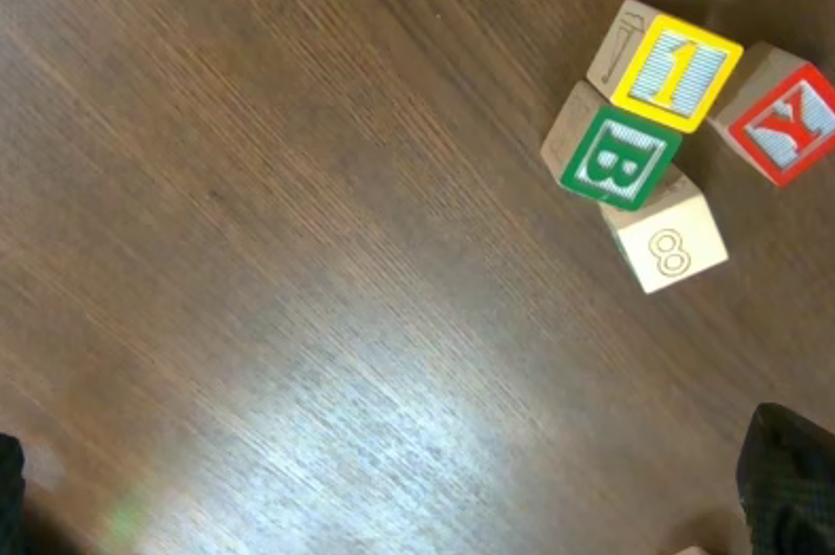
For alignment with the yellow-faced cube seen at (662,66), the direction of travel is right.
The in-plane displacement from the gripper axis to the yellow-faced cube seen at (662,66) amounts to 9.2 cm right and 2.2 cm up.
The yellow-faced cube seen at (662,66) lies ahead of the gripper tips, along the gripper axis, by 13.7 cm.
